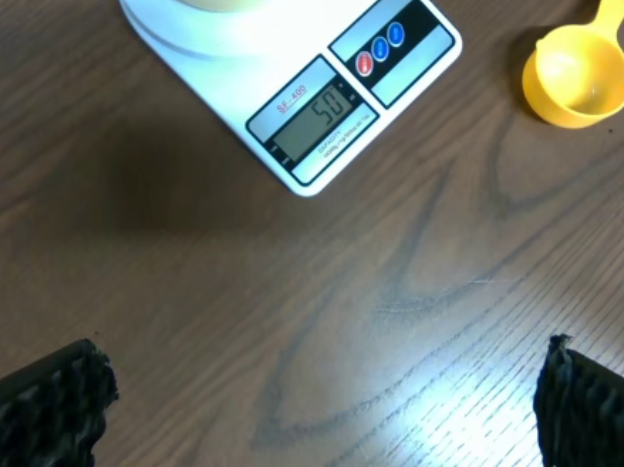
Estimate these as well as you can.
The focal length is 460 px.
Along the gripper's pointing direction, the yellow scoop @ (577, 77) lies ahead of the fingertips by 0.246 m.
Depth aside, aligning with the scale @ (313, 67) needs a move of 0.009 m to the left and 0.026 m up.
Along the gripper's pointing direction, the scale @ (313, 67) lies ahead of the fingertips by 0.232 m.
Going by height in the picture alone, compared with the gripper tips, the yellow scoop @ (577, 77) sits higher.
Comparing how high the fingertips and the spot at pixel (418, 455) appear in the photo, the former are higher.
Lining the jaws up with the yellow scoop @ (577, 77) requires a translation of 0.168 m to the right and 0.018 m up.
